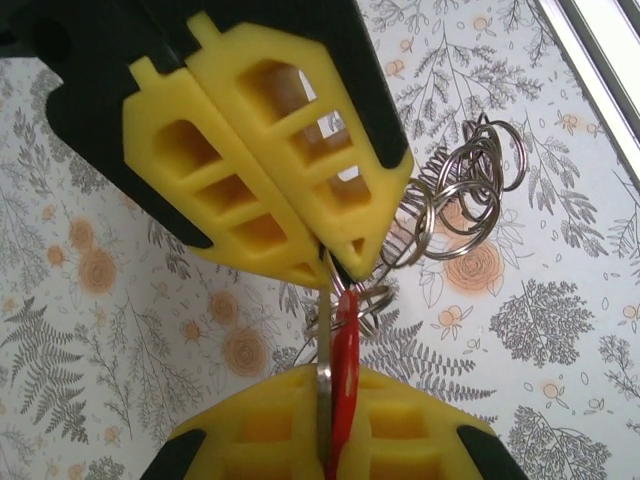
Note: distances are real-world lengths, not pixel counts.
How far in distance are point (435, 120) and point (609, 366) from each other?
0.204 metres

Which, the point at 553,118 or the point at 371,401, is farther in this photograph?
the point at 553,118

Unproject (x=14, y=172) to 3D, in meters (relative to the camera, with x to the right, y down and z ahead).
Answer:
(-0.331, -0.073, 0.413)

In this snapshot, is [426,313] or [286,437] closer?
[286,437]

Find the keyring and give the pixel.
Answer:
(462, 205)

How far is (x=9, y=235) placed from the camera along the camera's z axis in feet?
1.349

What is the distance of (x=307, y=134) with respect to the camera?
0.253 feet

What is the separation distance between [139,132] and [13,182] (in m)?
0.462

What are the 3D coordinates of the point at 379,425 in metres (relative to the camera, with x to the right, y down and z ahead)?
(0.011, 0.035, 0.073)

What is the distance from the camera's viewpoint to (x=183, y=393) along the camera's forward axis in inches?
13.46

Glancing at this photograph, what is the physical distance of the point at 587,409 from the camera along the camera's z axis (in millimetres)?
254

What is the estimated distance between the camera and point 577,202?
0.261 m

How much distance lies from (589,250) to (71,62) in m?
0.296

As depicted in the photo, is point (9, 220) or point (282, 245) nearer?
point (282, 245)

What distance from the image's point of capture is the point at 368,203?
0.078 meters

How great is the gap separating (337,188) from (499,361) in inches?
9.47

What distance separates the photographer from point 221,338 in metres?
0.333

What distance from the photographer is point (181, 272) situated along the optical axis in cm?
34.8
